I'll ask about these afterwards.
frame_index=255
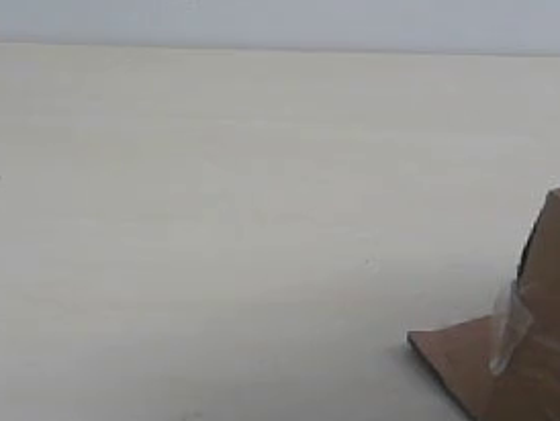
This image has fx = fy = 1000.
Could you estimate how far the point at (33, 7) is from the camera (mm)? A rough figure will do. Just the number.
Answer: 628
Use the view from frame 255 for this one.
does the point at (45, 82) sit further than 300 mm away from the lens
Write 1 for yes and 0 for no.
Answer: 1
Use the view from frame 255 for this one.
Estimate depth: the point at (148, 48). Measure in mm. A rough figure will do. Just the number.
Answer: 645
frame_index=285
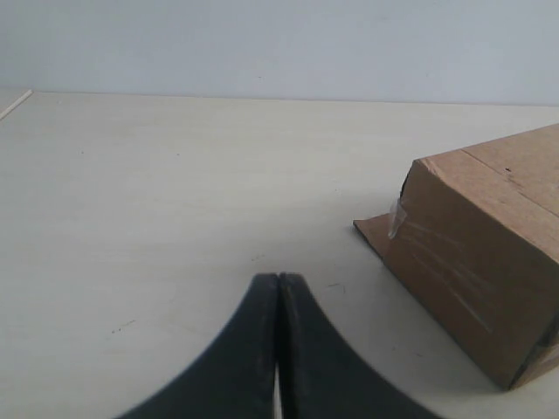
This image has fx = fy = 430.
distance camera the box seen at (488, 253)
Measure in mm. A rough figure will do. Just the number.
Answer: 270
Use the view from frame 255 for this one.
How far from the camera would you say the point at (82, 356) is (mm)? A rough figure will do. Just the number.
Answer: 388
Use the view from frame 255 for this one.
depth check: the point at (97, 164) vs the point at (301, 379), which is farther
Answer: point at (97, 164)
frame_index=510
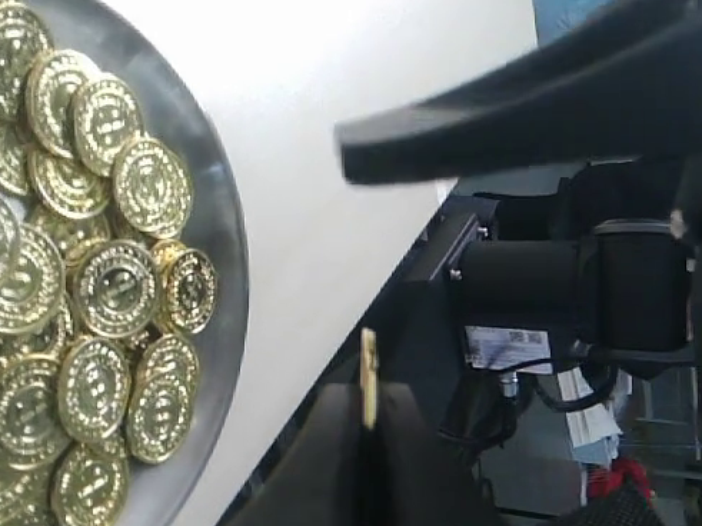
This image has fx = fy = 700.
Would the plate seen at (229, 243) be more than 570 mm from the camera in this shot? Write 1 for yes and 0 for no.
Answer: 0
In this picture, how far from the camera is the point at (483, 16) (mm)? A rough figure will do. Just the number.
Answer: 661
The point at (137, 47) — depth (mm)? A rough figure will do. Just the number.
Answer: 255
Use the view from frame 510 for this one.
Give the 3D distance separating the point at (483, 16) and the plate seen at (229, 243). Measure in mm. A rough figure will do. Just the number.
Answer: 458
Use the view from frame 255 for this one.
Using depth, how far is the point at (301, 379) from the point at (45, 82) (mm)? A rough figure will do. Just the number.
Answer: 290
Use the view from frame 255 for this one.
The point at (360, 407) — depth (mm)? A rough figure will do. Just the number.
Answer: 375
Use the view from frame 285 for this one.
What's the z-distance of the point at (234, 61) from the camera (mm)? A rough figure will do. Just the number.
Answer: 610
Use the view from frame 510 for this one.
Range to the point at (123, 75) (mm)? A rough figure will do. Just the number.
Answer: 254
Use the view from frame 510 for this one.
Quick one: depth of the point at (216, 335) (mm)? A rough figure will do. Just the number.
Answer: 300
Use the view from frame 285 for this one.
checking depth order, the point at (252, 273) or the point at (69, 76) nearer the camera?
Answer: point at (252, 273)
